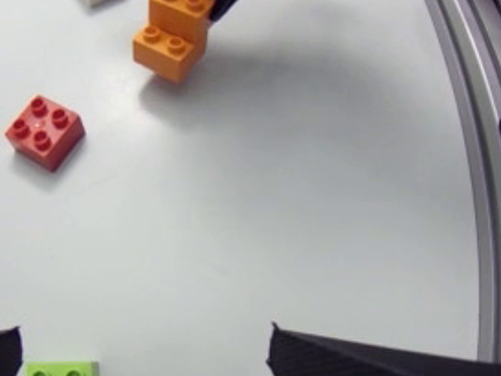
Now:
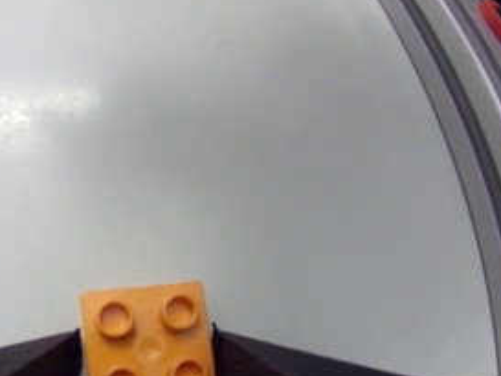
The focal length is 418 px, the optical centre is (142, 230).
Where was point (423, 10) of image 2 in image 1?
[462, 51]
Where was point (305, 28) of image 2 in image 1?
[377, 55]
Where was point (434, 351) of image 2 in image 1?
[428, 266]
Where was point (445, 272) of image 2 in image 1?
[444, 221]
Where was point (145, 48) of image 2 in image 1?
[275, 55]
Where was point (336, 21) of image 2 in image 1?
[401, 53]
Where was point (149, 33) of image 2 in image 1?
[278, 46]
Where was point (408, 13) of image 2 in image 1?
[455, 53]
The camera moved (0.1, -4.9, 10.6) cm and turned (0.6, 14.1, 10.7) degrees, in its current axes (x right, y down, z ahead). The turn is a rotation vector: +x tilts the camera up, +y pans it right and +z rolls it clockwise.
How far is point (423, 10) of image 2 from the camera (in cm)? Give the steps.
Match in image 1: (462, 51)
Lens distortion: too large to triangulate
Estimated depth ≈ 15.6 cm
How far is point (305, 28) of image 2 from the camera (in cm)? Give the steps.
Match in image 1: (377, 55)
Lens distortion: too large to triangulate
Estimated depth ≈ 16.9 cm
